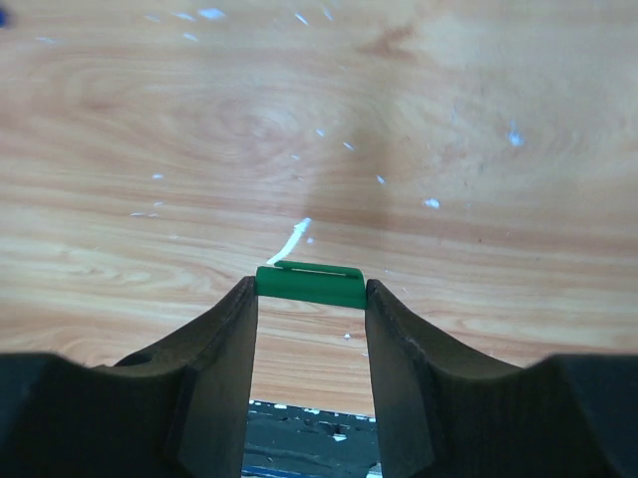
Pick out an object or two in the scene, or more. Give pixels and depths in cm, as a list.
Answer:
- green cap (309,285): 14.2 cm

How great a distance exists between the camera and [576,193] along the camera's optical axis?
0.548ft

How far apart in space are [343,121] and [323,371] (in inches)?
5.52

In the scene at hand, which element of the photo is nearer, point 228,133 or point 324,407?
point 228,133

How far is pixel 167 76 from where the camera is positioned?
17.2 centimetres

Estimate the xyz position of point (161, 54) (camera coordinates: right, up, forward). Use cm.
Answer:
(-6.8, 8.0, 16.8)

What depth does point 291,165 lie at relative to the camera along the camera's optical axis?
0.180 meters

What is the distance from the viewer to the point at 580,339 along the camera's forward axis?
0.194 metres

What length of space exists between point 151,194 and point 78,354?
0.427ft

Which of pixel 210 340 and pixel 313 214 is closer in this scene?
pixel 210 340

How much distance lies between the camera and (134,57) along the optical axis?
17.0cm

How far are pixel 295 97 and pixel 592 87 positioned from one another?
119 millimetres

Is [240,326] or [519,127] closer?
[240,326]

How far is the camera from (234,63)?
0.166 meters

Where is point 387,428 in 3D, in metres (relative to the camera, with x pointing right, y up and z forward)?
(0.019, -0.051, 0.102)

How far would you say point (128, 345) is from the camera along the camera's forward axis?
23.8 cm

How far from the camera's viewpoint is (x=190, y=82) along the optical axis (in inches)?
6.75

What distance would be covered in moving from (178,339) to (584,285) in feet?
0.606
